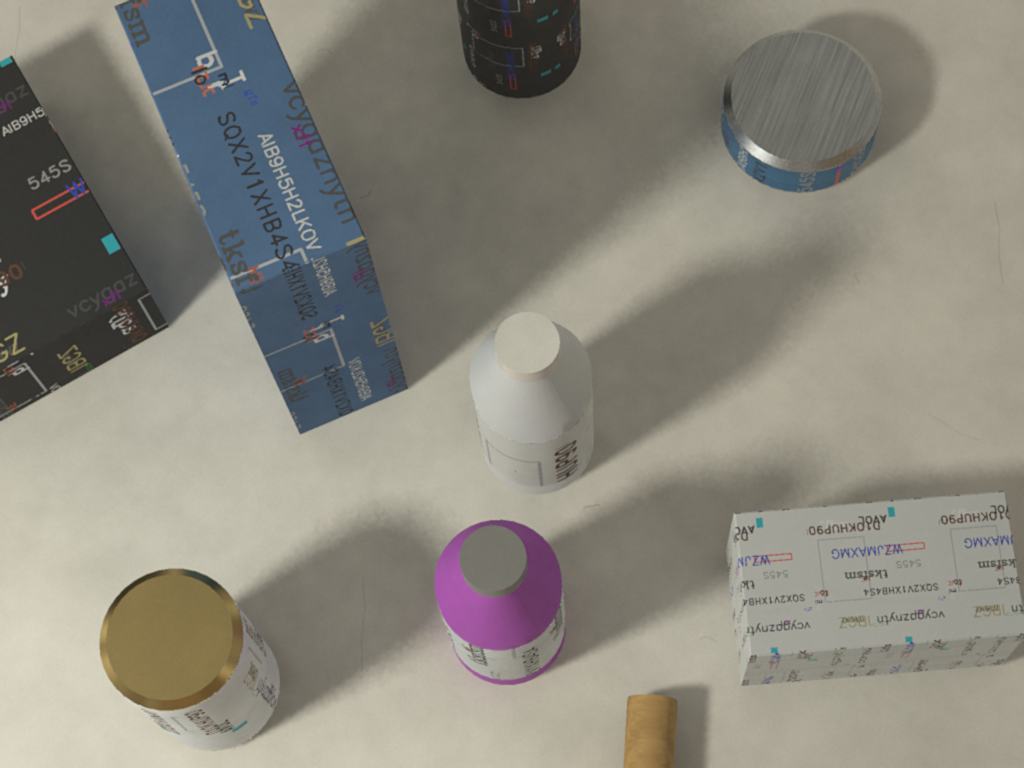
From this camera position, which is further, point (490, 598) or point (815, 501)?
point (815, 501)

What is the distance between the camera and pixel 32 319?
1.073 metres

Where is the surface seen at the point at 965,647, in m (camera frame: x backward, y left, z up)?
(-1.001, -0.217, -0.126)

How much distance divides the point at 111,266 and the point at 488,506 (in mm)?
231

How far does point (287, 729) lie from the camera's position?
105.7 centimetres

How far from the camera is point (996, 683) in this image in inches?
41.29

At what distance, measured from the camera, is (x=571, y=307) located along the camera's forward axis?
112.4 cm

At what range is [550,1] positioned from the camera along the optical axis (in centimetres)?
107.0

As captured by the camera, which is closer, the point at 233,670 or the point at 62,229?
the point at 233,670

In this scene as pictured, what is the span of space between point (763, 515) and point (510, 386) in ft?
0.459

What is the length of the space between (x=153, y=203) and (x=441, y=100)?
17.0 cm

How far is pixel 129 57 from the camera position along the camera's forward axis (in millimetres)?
1185

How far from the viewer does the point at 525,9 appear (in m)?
1.067

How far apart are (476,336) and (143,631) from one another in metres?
0.264

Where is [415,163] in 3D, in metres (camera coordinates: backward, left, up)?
(-1.156, 0.053, 0.122)

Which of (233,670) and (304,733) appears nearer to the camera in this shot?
(233,670)

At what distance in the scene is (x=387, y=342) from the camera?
3.413 ft
